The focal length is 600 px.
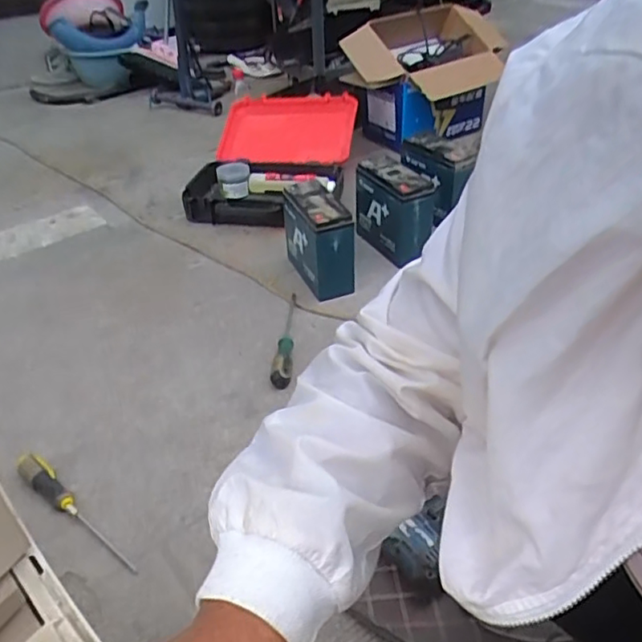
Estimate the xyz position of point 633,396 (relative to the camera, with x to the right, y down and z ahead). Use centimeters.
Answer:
(12.2, 3.0, 23.4)

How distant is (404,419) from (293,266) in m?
0.928

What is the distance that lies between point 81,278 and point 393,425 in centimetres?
110.2

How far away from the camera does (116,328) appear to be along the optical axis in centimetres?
112.9

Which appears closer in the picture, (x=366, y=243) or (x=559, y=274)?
(x=559, y=274)

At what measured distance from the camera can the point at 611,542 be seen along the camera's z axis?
249 mm

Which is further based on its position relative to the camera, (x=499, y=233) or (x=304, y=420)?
(x=304, y=420)

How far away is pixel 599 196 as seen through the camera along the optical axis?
0.741ft

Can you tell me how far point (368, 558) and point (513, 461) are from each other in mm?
123

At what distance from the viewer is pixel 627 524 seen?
248mm

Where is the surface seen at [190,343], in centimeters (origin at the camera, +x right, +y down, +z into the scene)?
(-23.6, 4.0, 108.5)

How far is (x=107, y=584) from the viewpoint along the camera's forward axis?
2.348 feet

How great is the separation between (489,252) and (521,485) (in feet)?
0.326

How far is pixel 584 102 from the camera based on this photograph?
235mm

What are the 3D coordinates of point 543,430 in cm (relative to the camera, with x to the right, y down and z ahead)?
(9.1, 4.5, 24.5)

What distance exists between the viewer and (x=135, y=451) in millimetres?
871

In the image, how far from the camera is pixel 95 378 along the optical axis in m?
0.996

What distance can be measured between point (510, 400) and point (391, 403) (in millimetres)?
105

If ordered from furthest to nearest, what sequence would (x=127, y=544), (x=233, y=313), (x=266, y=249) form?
(x=266, y=249) > (x=233, y=313) > (x=127, y=544)

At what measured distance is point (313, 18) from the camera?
8.073 feet

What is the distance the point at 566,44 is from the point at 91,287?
45.21 inches

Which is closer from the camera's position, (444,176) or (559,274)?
(559,274)

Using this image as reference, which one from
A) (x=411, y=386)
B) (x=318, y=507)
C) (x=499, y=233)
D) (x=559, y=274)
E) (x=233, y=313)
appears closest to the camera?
(x=559, y=274)
